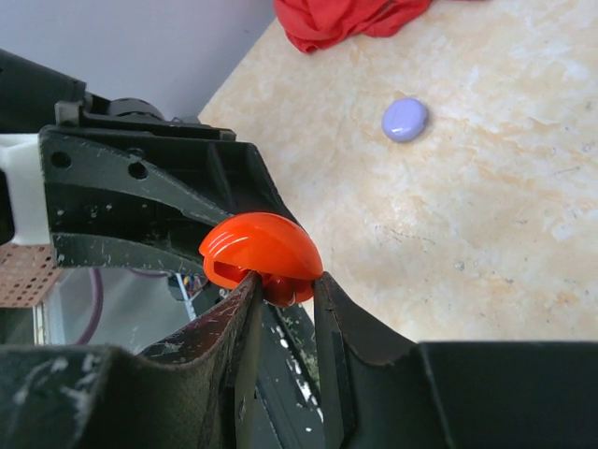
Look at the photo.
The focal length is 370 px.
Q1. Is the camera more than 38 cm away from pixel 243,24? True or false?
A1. True

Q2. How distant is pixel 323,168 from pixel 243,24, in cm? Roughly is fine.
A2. About 36 cm

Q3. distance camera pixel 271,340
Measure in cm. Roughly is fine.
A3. About 45 cm

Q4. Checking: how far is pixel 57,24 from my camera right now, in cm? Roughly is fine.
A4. About 53 cm

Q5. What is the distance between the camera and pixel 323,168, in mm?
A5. About 472 mm

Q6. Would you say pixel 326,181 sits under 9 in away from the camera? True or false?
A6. False

